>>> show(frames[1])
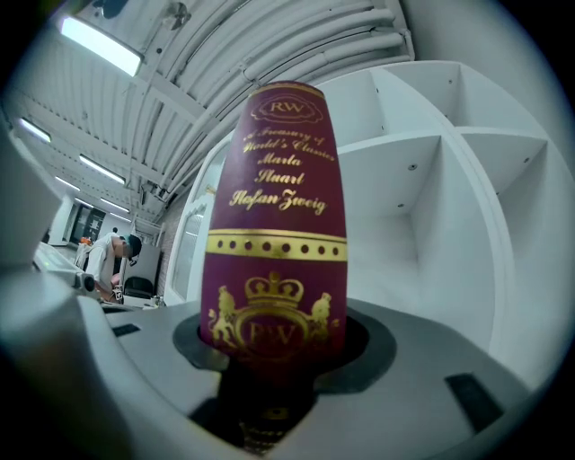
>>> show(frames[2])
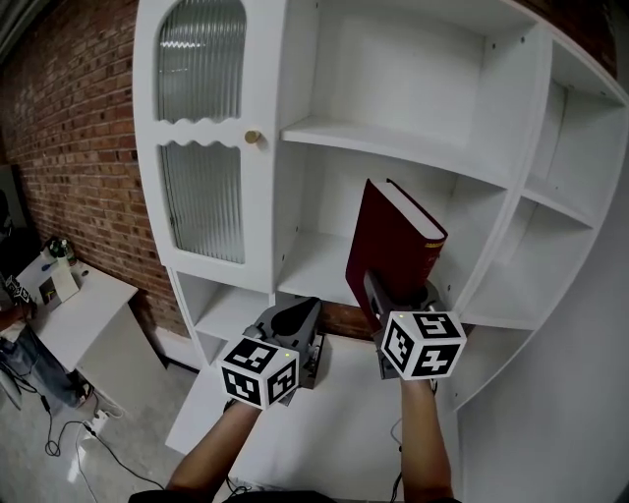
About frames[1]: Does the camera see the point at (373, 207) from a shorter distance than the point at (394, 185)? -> No
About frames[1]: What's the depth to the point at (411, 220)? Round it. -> 27 cm
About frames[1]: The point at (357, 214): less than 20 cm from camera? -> No
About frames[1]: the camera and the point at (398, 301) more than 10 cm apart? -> Yes
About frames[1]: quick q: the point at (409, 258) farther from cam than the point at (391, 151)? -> Yes
